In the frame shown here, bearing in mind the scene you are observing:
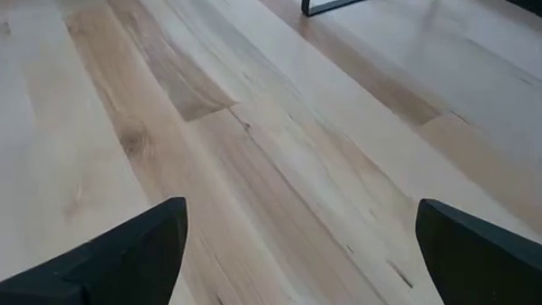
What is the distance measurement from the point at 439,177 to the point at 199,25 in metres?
0.241

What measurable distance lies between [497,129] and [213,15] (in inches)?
10.23

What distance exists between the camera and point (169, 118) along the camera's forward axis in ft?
0.832

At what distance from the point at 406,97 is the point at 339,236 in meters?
0.133

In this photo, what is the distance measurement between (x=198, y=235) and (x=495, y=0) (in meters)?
0.389

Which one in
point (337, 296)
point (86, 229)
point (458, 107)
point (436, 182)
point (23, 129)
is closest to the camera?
point (337, 296)

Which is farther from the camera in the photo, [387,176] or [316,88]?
[316,88]

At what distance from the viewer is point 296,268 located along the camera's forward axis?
0.603 feet

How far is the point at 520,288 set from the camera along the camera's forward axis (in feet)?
0.222

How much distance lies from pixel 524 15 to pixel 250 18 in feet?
0.900

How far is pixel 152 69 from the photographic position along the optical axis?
0.952ft

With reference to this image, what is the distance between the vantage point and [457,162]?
0.231 metres

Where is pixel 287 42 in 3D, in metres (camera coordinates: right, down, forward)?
(0.014, -0.096, 0.319)

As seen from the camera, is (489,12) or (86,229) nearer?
(86,229)

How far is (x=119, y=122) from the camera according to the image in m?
0.250

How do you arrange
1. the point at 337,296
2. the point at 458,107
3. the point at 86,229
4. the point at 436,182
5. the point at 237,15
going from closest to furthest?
the point at 337,296, the point at 86,229, the point at 436,182, the point at 458,107, the point at 237,15

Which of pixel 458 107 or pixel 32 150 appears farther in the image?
pixel 458 107

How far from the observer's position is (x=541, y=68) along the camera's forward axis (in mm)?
301

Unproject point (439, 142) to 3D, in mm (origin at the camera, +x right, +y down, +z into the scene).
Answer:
(113, -7, 243)

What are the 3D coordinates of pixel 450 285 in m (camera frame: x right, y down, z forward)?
(0.044, 0.033, 0.089)

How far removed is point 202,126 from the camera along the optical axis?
0.817ft

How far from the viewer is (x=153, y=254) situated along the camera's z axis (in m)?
0.082

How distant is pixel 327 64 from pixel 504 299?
248mm
